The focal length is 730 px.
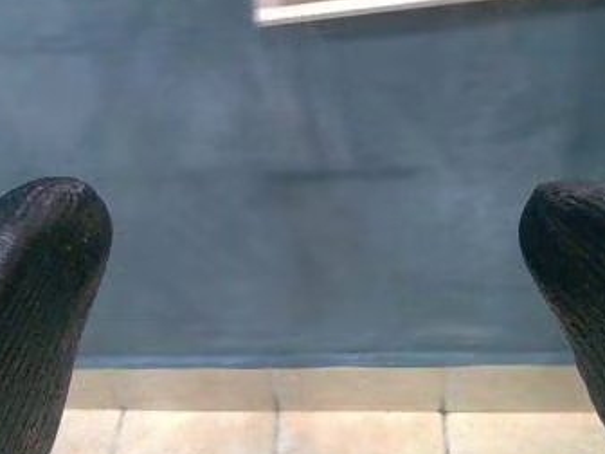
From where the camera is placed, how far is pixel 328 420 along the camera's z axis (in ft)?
2.83

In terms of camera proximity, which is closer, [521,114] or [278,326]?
[521,114]

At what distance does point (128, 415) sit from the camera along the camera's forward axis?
882mm

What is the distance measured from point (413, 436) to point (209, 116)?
48.2cm

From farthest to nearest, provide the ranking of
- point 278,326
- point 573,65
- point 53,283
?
point 278,326 > point 573,65 > point 53,283

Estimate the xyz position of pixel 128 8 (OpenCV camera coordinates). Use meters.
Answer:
(-0.116, -0.146, 0.469)

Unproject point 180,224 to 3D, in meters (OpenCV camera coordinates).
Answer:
(-0.107, -0.003, 0.634)

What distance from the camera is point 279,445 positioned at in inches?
33.47

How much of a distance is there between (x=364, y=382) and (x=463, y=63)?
0.44 metres

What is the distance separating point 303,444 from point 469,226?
0.36 m

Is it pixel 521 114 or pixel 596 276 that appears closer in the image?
pixel 596 276

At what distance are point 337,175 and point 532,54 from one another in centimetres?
17.5

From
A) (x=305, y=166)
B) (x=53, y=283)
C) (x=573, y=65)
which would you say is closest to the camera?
(x=53, y=283)

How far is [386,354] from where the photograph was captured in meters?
0.80

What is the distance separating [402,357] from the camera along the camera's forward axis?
80.0 centimetres

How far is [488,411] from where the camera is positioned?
2.804 ft

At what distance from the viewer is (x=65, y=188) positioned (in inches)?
3.69

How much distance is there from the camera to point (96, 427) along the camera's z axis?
87.7 cm

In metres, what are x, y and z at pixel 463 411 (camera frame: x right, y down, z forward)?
(0.181, 0.208, 0.857)

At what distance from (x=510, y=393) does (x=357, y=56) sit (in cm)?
48.8

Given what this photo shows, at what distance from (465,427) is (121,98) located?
1.806 ft

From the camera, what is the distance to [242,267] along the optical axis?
26.89 inches

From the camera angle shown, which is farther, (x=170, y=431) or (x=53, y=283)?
(x=170, y=431)
